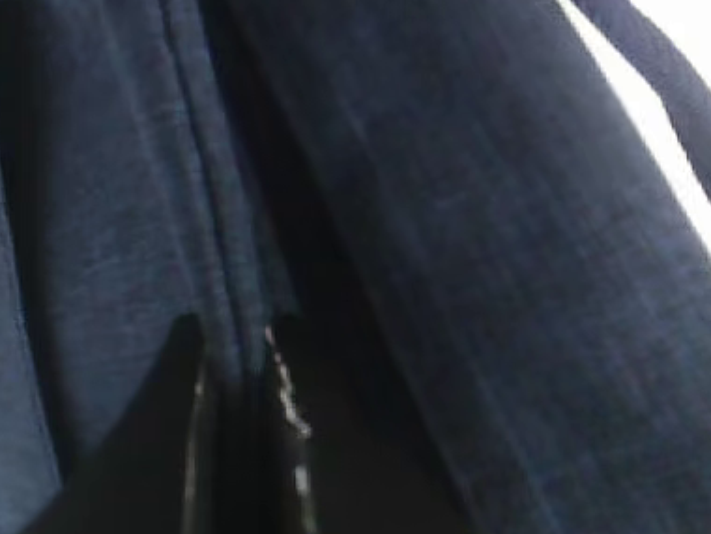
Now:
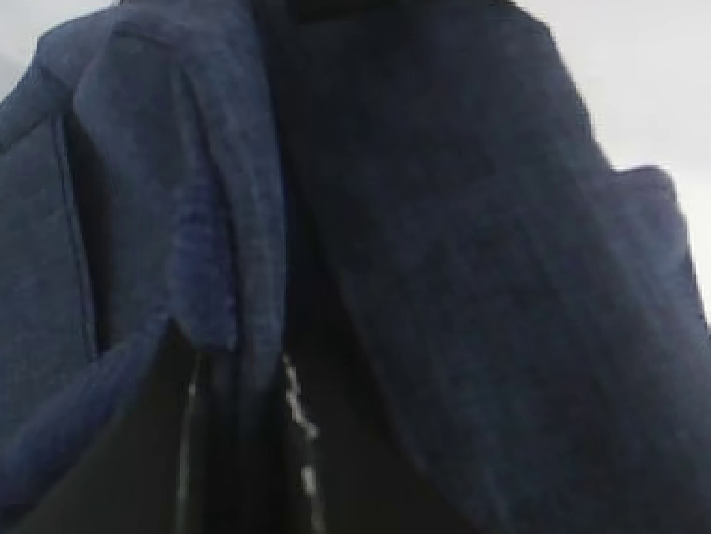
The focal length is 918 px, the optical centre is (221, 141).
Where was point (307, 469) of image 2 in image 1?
on the gripper
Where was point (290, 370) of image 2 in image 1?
on the gripper
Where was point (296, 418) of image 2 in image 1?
on the gripper
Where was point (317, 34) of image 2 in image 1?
out of view
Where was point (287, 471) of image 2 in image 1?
on the gripper
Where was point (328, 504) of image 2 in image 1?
on the gripper
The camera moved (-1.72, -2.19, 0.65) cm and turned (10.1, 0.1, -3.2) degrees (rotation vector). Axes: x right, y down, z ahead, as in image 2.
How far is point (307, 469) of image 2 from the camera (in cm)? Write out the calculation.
Same point in image 1: it moves with the camera, so can't triangulate
Estimated depth ≈ 8.4 cm
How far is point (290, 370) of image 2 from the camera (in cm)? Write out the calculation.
Same point in image 1: it moves with the camera, so can't triangulate
Estimated depth ≈ 10.1 cm
